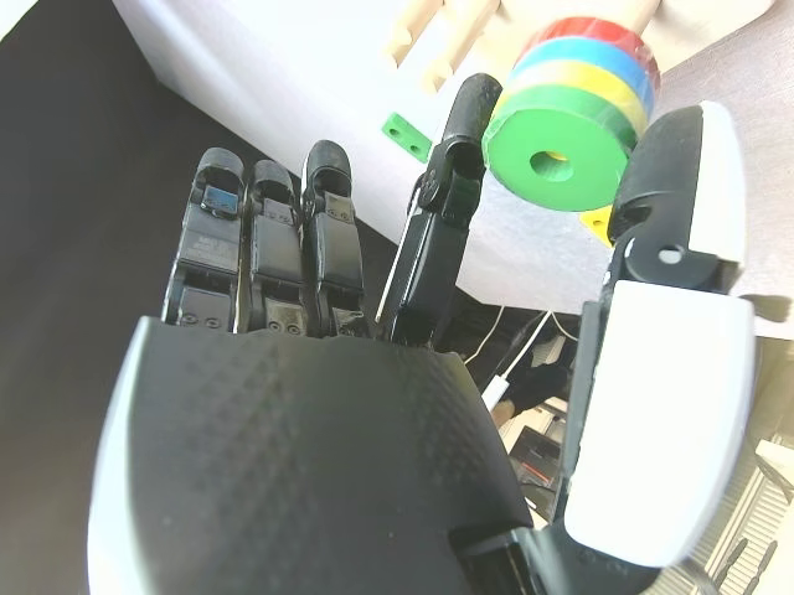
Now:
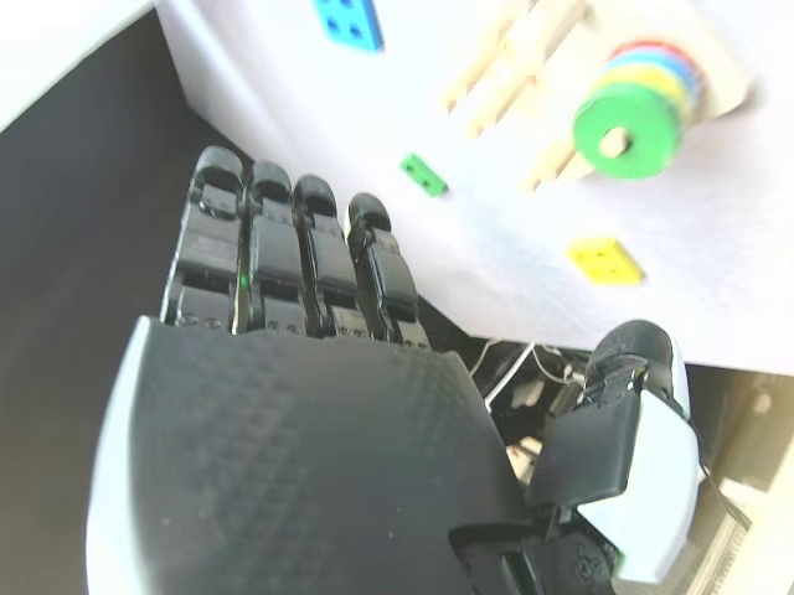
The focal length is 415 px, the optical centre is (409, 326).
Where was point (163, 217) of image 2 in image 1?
[144, 204]
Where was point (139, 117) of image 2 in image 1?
[103, 96]
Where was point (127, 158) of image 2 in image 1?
[97, 143]
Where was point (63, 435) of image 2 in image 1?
[73, 437]
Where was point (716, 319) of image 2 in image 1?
[762, 289]
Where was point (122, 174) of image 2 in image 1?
[94, 161]
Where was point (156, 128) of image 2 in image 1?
[124, 106]
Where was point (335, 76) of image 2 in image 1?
[293, 27]
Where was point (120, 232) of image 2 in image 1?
[102, 224]
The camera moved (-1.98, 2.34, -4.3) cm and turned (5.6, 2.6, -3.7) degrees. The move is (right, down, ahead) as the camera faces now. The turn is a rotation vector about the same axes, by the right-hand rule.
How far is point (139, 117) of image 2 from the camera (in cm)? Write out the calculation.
In image 1: (103, 96)
Lens distortion: too large to triangulate
Depth by eye ≈ 57.9 cm
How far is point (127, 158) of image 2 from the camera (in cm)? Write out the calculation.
In image 1: (97, 143)
Lens distortion: too large to triangulate
Depth by eye ≈ 59.8 cm
